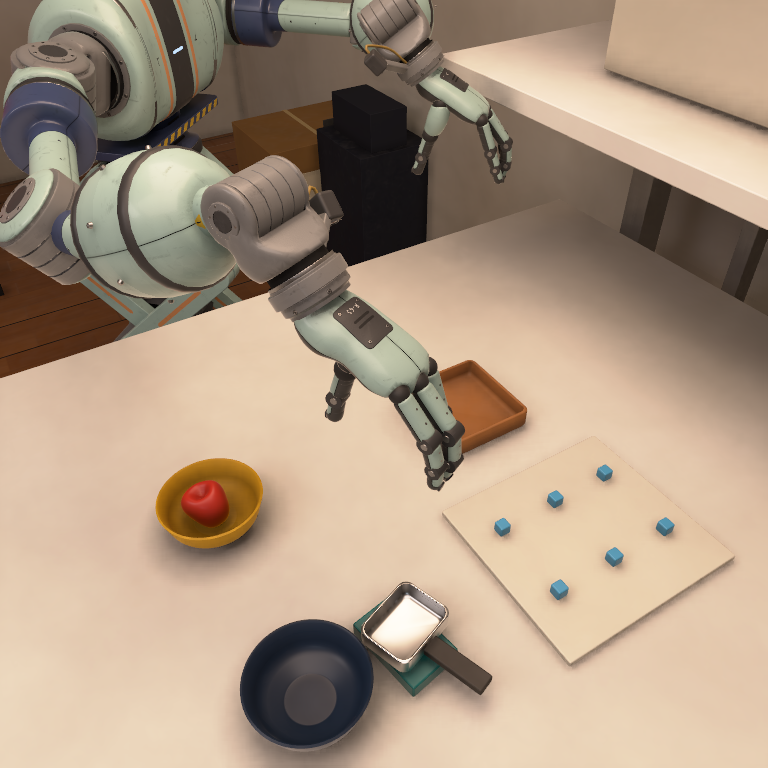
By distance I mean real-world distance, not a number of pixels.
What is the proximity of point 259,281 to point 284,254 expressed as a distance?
0.035m

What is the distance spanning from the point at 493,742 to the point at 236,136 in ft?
7.731

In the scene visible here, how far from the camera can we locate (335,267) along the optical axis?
0.519 m

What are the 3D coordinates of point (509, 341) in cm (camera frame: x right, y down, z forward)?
(19.3, -6.5, 108.5)

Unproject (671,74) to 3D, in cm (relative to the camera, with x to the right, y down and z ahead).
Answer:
(36.1, -38.9, 88.7)

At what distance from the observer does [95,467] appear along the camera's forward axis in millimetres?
899

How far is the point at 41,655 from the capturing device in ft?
2.317

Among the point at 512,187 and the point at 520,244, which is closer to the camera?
the point at 520,244

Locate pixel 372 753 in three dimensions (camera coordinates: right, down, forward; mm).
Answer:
(-10, 329, 630)

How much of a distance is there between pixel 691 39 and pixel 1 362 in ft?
6.971

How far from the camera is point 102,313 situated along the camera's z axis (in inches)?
95.55

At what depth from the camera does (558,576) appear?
75.7 centimetres

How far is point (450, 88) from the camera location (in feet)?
3.049

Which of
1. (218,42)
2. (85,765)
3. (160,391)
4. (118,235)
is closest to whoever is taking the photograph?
(118,235)

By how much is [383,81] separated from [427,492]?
1.881 m

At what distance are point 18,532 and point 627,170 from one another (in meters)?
1.402

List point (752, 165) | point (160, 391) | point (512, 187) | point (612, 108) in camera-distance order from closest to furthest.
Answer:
point (752, 165) → point (612, 108) → point (160, 391) → point (512, 187)

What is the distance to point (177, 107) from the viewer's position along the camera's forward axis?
115.0 centimetres

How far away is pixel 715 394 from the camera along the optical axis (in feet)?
3.233

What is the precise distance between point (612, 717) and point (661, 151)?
582 millimetres

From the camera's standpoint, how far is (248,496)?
0.837 metres

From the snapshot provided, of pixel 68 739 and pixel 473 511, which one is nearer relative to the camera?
pixel 68 739
